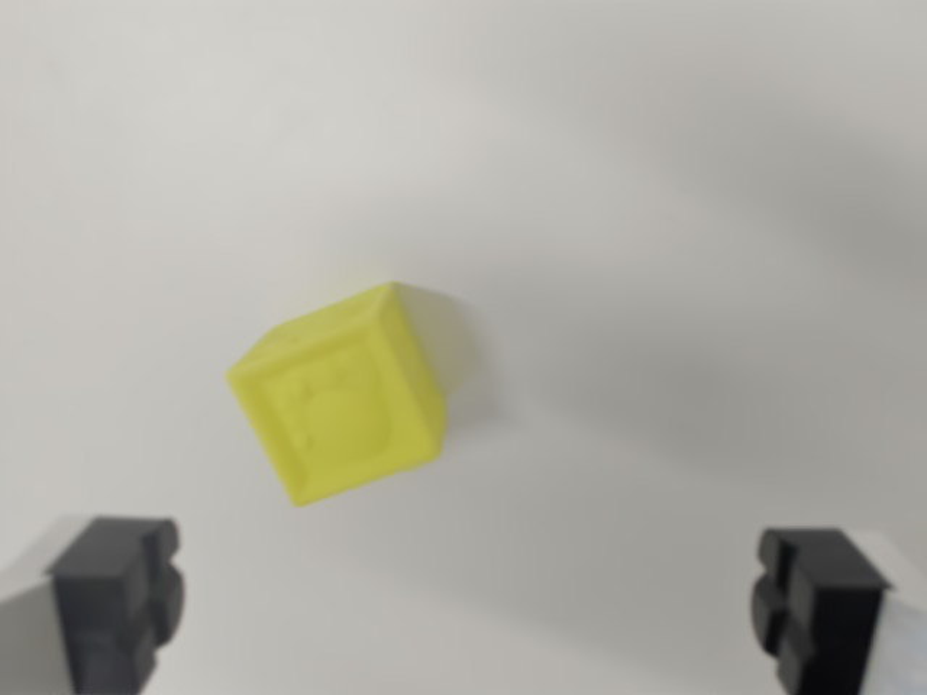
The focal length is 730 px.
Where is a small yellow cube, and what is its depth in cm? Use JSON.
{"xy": [336, 390], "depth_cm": 24.0}
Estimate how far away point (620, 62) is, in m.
0.256
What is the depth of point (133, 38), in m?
0.253
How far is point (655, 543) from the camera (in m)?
0.310
